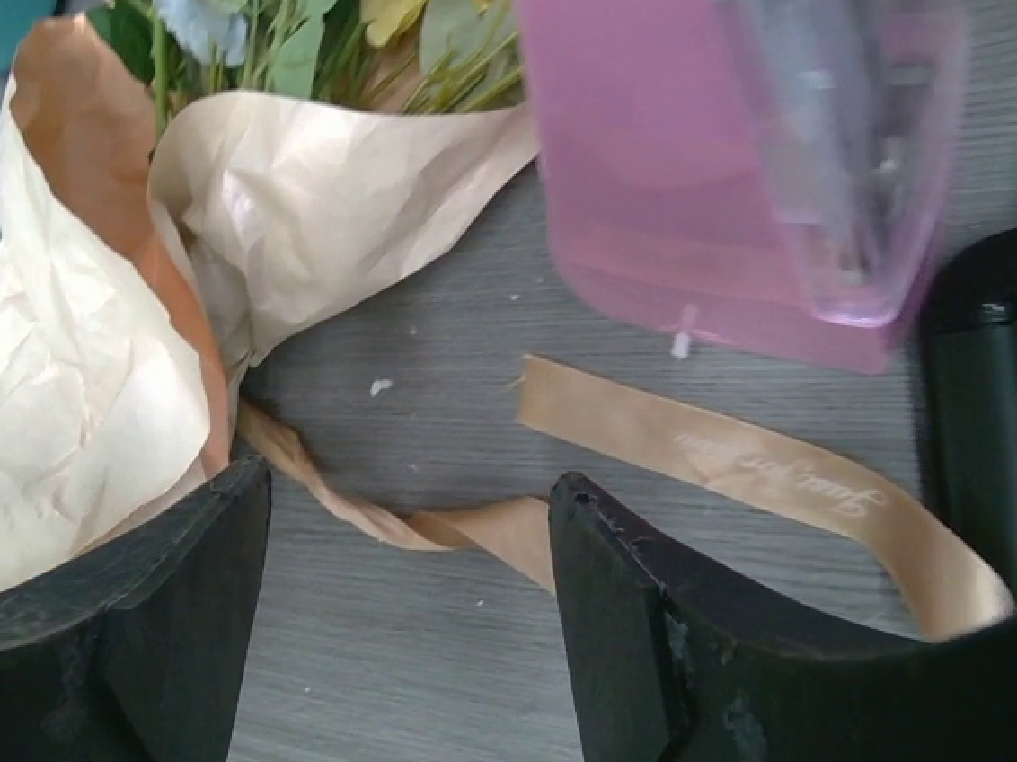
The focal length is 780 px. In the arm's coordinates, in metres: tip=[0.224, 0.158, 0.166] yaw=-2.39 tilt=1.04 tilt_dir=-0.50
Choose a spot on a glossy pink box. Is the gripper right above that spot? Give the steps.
Glossy pink box: at (748, 90)
Where the gripper would land: (610, 476)
Offset right in the picture ≈ 0.065 m
Offset up in the picture ≈ 0.056 m
Picture right, in the arm's axes = (cos(yaw), sin(yaw)) = (cos(-2.39), sin(-2.39)) = (-0.731, -0.683)
Picture up, in the arm's axes = (-sin(yaw), cos(yaw)) = (0.683, -0.731)
Move = offset right · picture right + offset up · picture up = 0.065 · (-0.731, -0.683) + 0.056 · (0.683, -0.731) = (-0.009, -0.085) m
New position = tip + move = (0.224, 0.158) + (-0.009, -0.085) = (0.215, 0.073) m
Distance to move = √((-0.009)² + (-0.085)²) = 0.085 m
Lined up (within 0.02 m)? 0.085 ≥ 0.02, so no
